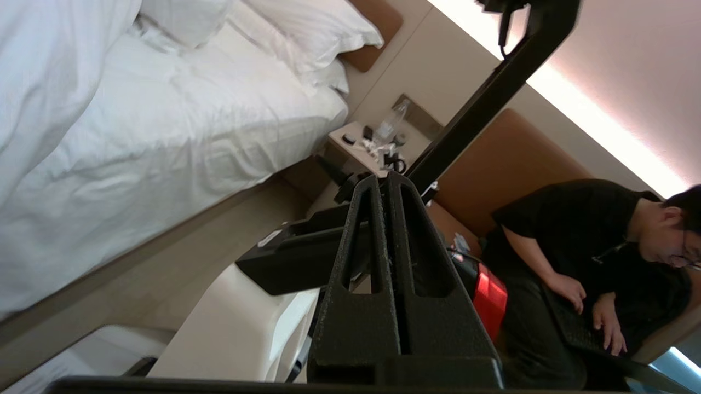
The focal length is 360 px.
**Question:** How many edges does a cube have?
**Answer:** A cube has 12 edges.

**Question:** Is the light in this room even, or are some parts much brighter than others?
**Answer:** It is uneven, with a very bright strip of light at the upper right and dimmer areas elsewhere.

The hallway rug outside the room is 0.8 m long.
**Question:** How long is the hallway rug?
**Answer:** 0.8 m

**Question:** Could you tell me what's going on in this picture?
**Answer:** A tilted view past a black gripper shows a bedroom with a white-sheeted bed, a cluttered nightstand and a person in dark clothes sitting with their head bowed.

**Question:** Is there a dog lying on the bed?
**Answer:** No, there is no dog on the bed.

**Question:** From the spot at (386, 81), how far is the seated person at (580, 258)?
**Answer:** Between the spot at (386, 81) and the seated person at (580, 258), the distance is 1.06 meters.

**Question:** Would you say the cluttered nightstand at (358, 145) is behind the seated person at (580, 258), depth-wise, from the camera's view? Reply YES or NO.
**Answer:** YES

